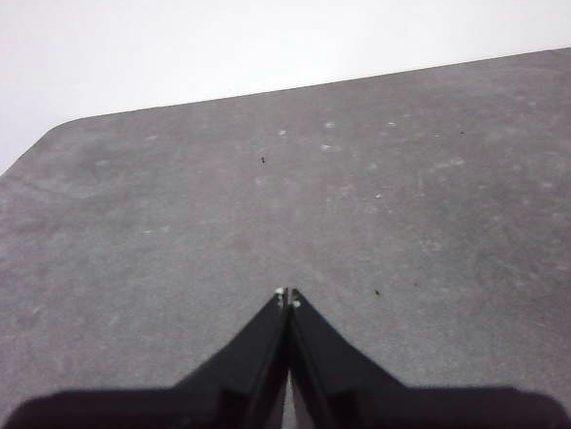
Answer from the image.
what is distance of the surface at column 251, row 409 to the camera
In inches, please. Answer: 3.0 in
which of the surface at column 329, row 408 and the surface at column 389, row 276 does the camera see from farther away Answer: the surface at column 389, row 276
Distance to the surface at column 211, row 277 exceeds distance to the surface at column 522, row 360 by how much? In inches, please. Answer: 3.9 in
